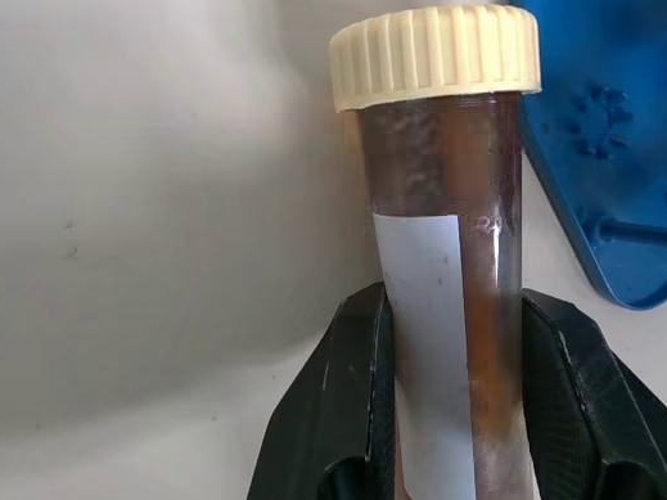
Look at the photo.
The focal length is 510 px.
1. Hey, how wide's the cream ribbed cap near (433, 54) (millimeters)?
about 12 mm
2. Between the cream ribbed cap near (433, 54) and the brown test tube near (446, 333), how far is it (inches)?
about 1.7 in
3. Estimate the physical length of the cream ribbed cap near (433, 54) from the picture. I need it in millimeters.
about 32 mm
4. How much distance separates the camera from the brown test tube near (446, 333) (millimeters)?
about 82 mm
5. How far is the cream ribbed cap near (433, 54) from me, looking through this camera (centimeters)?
about 7.1 cm
